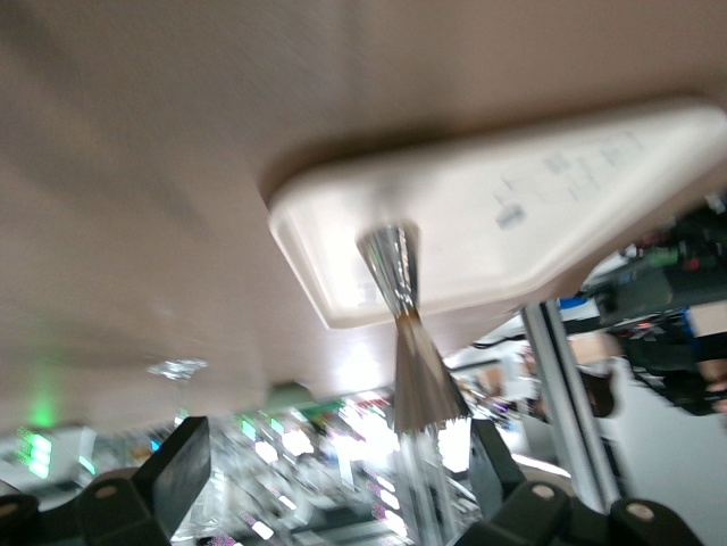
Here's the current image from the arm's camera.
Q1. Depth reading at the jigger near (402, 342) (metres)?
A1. 0.245

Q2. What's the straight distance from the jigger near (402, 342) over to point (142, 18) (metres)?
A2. 0.185

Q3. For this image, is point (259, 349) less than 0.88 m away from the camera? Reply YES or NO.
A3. YES

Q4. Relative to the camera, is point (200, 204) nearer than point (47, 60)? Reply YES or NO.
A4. NO

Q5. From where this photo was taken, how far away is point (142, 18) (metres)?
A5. 0.108

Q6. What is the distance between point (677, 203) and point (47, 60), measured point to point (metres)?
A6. 0.375

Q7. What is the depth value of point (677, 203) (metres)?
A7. 0.322

